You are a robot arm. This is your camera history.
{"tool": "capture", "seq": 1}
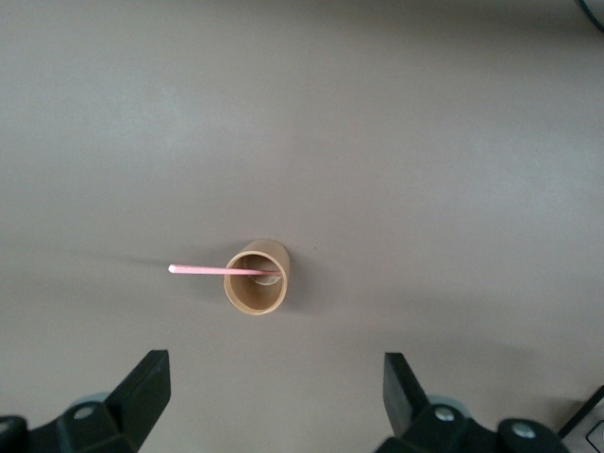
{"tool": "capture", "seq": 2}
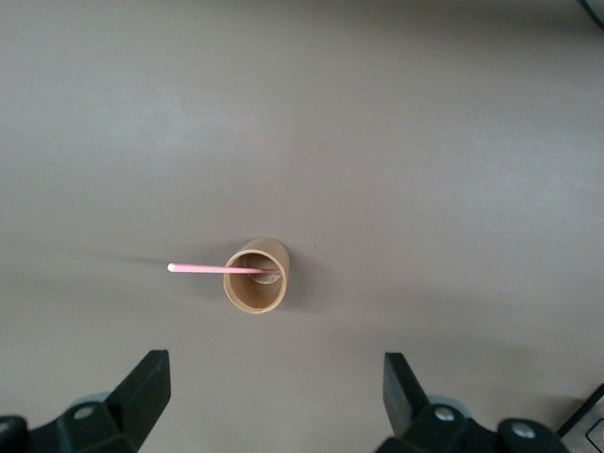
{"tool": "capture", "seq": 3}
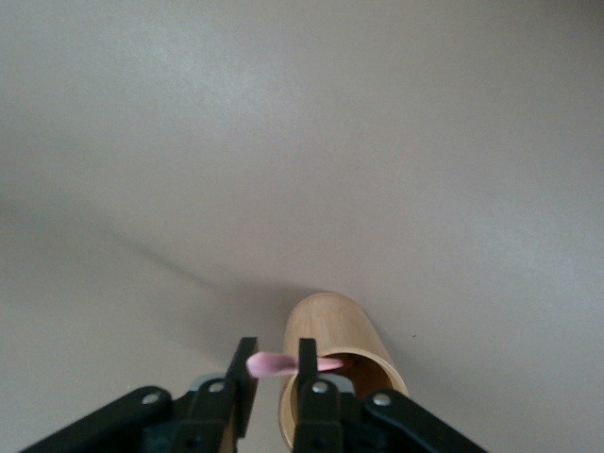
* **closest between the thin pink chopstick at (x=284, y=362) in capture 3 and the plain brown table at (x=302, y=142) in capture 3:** thin pink chopstick
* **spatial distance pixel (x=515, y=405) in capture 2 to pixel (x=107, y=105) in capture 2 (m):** 0.82
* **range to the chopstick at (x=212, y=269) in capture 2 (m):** 0.42
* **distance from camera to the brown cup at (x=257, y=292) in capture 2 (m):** 0.53
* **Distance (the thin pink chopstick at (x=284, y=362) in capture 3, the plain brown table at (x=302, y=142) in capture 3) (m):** 0.20
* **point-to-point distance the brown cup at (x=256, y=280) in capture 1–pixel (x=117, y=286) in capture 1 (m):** 0.23
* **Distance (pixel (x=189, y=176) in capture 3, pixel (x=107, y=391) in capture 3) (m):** 0.22
